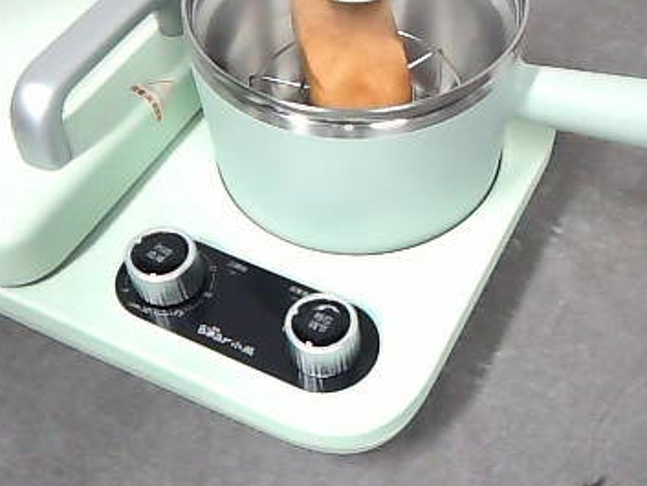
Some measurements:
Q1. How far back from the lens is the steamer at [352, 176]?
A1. approximately 36.4 centimetres

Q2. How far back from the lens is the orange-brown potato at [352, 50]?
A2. approximately 38.4 centimetres

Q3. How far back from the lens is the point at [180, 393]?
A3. approximately 39.0 centimetres

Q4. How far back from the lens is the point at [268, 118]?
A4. approximately 35.4 centimetres

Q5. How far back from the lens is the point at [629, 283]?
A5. approximately 45.5 centimetres

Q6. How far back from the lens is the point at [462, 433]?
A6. approximately 40.4 centimetres

